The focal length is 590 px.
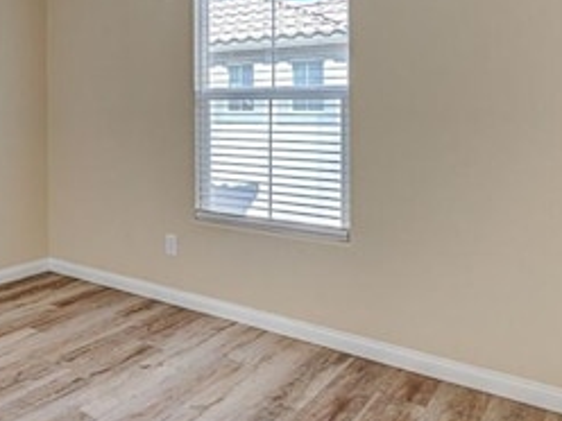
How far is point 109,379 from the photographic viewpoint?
2.69 m

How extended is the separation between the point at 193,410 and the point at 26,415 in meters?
0.66

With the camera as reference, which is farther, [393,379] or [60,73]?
[60,73]

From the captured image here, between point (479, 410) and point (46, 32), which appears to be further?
point (46, 32)

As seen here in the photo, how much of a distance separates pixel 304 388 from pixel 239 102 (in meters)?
1.47

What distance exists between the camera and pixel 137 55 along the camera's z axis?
356cm

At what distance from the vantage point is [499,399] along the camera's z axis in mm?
2922

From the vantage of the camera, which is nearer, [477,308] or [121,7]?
[477,308]

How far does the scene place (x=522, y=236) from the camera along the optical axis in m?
2.81

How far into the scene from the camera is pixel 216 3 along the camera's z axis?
10.9 feet

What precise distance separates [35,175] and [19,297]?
2.89 ft

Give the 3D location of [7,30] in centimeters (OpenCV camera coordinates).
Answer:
(-181, -119, 357)

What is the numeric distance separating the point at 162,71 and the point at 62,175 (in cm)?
113

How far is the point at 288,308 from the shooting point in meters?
3.37

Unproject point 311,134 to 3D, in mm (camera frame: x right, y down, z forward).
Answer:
(131, -400, 3178)

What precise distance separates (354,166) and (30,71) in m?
2.29

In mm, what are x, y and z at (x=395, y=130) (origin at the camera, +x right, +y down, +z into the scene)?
(489, -390, 2963)

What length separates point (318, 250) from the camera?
10.6ft

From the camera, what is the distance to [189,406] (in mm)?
2566

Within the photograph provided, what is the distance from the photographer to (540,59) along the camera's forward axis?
8.69 ft

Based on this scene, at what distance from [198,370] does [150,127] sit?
147cm
